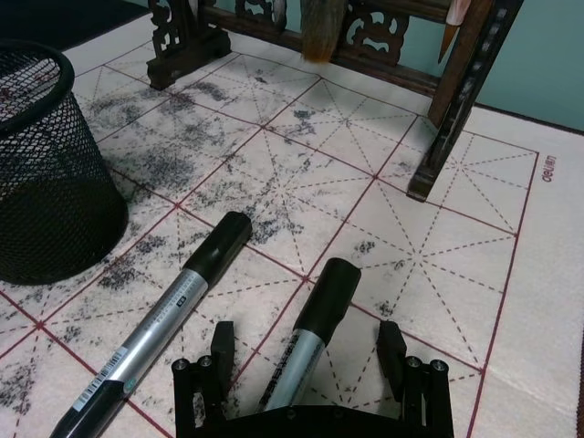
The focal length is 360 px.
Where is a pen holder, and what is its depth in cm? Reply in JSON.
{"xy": [50, 182], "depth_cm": 16.6}
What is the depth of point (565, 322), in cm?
19.1
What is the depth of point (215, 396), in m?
0.123
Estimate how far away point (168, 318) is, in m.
0.176
